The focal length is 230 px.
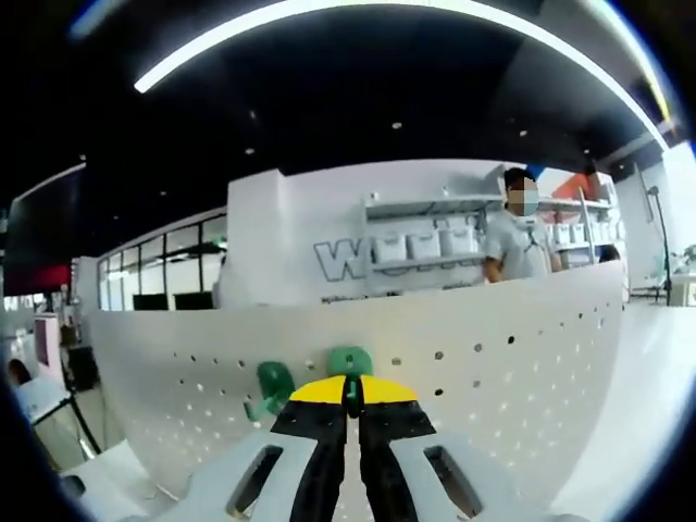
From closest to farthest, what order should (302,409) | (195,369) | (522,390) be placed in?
(302,409)
(522,390)
(195,369)

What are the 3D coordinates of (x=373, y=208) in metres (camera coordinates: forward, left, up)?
(2.081, -0.195, 0.569)

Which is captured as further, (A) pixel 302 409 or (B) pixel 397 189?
(B) pixel 397 189

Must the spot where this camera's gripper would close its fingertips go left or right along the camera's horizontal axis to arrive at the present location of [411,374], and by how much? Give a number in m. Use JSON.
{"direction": "right", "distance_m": 0.024}

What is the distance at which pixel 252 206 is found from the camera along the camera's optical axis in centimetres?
256.2

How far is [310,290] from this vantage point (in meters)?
2.676

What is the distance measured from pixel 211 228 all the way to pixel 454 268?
12.275ft

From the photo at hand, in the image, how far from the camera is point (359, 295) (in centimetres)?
262.3

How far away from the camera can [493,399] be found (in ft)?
0.388

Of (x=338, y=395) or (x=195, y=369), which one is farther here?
(x=195, y=369)

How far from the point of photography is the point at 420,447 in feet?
0.164

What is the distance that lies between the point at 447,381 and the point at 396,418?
7.1cm

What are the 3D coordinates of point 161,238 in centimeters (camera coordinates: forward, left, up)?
(345.2, 386.0, 62.7)

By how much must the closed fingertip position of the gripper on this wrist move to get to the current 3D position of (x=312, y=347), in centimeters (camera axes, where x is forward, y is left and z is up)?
(0.5, 3.5, 0.8)

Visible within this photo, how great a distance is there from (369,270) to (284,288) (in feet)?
3.471

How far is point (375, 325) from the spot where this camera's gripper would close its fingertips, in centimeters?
2.3

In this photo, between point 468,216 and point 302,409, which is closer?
point 302,409

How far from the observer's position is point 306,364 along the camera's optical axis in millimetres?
132

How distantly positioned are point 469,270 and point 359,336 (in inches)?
107.42

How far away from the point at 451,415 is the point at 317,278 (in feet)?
8.535

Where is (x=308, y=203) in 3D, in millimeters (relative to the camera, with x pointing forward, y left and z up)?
(2733, 544, 811)

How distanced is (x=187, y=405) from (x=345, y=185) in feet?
9.199

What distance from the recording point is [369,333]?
0.424 feet

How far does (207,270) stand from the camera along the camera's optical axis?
3.326 meters

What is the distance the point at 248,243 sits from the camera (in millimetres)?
2528

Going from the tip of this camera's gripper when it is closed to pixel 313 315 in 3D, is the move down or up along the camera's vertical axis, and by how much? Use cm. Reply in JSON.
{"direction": "up", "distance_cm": 2.8}

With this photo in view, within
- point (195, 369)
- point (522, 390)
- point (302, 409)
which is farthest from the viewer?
point (195, 369)
